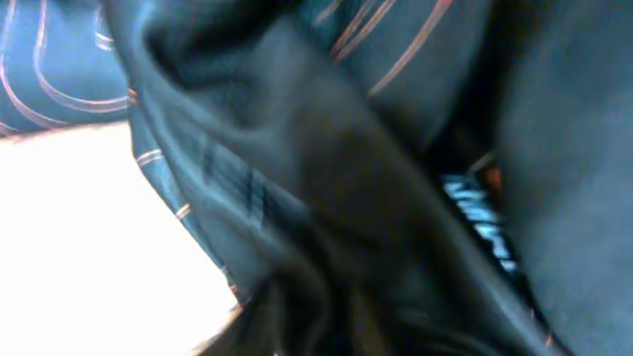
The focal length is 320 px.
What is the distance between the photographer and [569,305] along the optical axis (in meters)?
0.067

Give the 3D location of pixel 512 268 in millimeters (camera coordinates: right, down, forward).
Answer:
(47, 22, 76)

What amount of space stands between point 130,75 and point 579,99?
0.384 feet

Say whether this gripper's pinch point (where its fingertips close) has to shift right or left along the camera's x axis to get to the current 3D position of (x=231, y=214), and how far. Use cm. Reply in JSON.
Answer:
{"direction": "left", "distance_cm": 2.4}

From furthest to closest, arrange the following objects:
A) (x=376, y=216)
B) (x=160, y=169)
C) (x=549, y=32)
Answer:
(x=160, y=169), (x=376, y=216), (x=549, y=32)

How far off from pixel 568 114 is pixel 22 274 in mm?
173

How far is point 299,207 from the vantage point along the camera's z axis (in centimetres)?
9.0

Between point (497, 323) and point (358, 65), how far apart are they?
0.072 m

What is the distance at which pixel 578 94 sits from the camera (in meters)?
0.061

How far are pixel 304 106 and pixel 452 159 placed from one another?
4.2 cm

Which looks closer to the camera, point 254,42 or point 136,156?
point 254,42

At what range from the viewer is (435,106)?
81mm

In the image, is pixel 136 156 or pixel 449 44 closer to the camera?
pixel 449 44

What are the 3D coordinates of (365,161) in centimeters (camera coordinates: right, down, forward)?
(1.3, -0.4, 8.4)

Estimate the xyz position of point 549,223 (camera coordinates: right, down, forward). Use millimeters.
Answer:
(49, 10, 67)

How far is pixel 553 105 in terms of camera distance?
65 mm

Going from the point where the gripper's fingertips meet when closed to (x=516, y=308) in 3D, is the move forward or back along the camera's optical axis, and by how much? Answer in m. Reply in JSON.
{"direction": "back", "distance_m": 0.023}

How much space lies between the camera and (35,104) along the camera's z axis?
4.32 inches

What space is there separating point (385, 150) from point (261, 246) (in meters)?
0.044

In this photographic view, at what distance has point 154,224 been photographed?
11.5cm

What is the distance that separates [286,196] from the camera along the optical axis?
0.299 ft

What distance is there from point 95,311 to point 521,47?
156 millimetres

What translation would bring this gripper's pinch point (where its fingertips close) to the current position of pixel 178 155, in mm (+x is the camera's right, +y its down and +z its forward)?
(-41, -41, 3)

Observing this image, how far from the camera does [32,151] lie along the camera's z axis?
11.3 cm

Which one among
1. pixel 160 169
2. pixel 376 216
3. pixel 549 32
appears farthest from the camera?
pixel 160 169

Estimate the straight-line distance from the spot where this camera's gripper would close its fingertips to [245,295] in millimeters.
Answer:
23

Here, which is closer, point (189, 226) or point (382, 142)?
point (382, 142)
